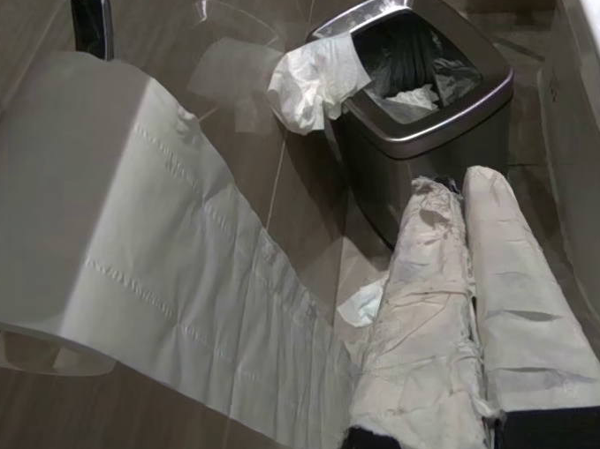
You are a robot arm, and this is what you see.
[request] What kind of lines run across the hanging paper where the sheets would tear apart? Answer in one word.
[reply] Perforations
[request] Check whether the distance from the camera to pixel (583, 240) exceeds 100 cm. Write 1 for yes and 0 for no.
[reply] 0
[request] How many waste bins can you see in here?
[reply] There is one waste bin.
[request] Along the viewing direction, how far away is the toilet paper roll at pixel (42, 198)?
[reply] ~20.6 cm
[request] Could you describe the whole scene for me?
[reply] This looks like a bathroom, with a large roll of toilet paper on the left unrolling down toward the bottom of the view. A dark bin with a shiny rim stands at the upper right, with crumpled white paper hanging over its edge and more inside. Two gripper fingers wrapped in worn, pale material reach in from the lower right.
